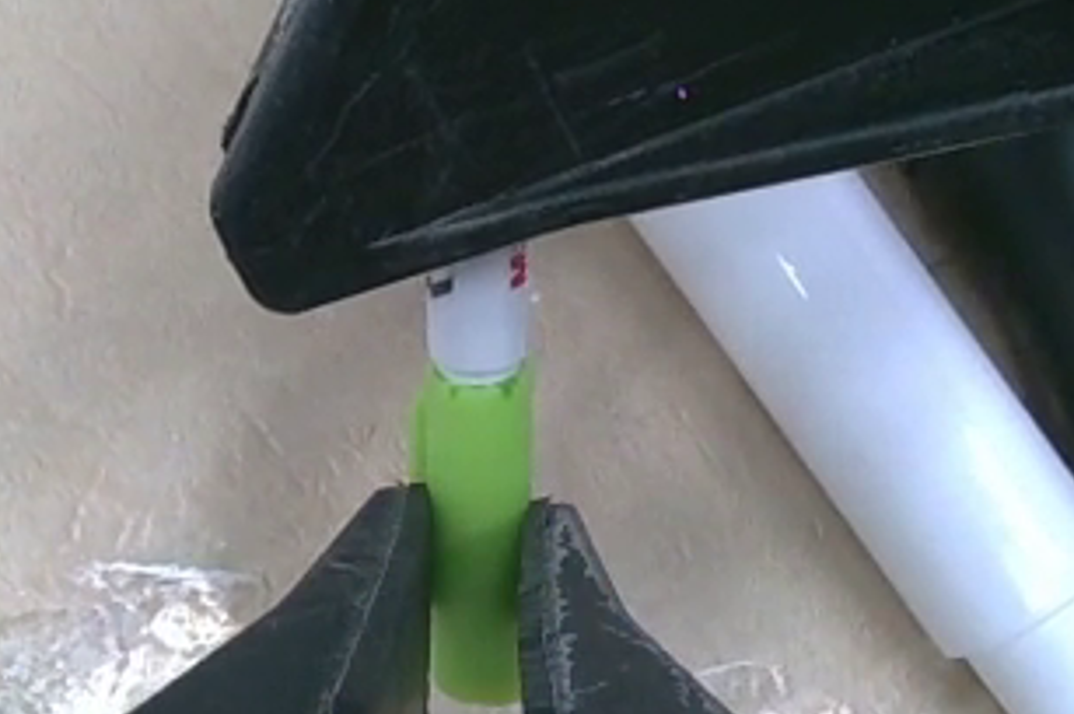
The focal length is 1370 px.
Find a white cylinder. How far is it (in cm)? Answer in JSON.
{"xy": [802, 281], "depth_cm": 20.1}
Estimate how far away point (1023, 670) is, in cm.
19.6
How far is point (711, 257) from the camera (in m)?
0.205
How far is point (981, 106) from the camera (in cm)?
10.4
